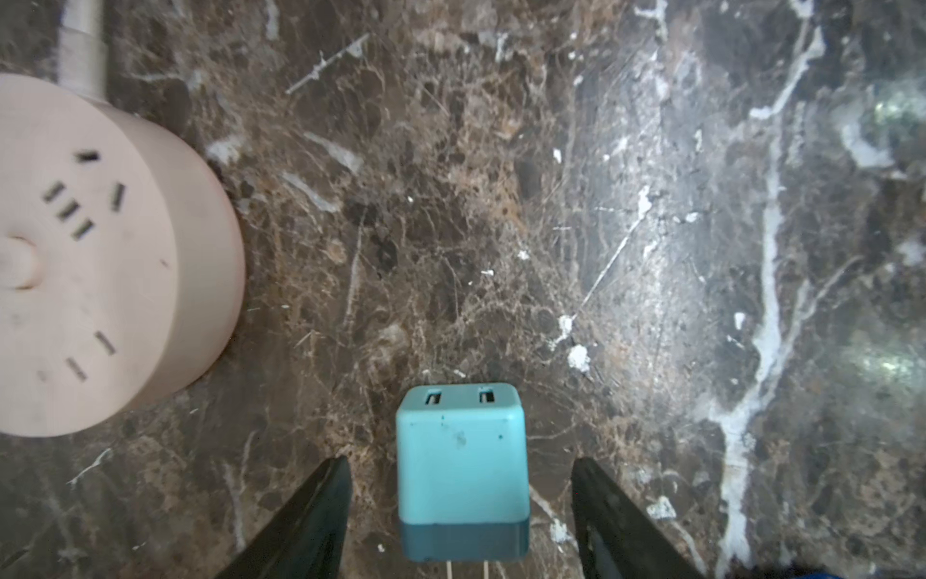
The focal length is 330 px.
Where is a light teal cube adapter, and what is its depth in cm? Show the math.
Position in the image: (464, 493)
Endpoints: (398, 475), (527, 470)
Apparent size = sqrt((527 - 398)**2 + (475 - 470)**2) = 129 px
True size ~ 3.9 cm
Depth = focal length * true size / apparent size = 330 * 3.9 / 129 = 10.0 cm
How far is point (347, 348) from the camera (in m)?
0.123
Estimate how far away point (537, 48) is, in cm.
11.1
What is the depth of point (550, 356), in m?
0.120
